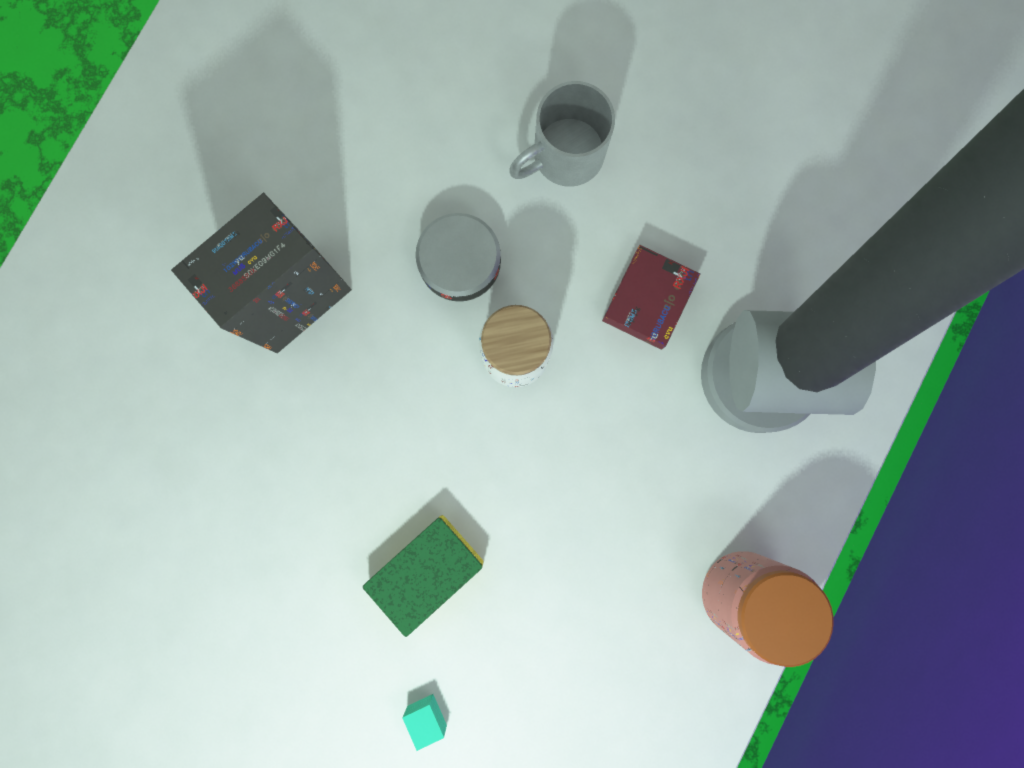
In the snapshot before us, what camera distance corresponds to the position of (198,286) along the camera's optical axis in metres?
0.664

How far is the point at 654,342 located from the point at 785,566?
0.247 metres

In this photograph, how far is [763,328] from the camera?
67.0cm

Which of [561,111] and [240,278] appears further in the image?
[561,111]

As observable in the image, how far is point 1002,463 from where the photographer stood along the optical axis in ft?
4.164

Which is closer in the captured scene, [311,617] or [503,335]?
[503,335]

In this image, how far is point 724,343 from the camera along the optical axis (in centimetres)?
79.0

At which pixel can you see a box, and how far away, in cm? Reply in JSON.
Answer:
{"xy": [261, 277], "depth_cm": 66.5}

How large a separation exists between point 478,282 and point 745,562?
367 millimetres

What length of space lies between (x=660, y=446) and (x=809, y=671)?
0.958 metres

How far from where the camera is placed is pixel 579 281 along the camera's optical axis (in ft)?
2.727

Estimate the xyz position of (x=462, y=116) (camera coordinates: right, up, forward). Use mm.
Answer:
(-52, 282, 847)

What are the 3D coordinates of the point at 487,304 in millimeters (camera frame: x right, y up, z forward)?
(-25, 82, 829)

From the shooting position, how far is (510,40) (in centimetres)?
85.5

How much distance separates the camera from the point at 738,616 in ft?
2.232

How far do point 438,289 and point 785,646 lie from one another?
452mm

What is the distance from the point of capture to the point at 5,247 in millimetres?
1610

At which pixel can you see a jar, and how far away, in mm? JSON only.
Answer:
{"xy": [768, 608], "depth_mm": 671}

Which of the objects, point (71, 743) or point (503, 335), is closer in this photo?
point (503, 335)
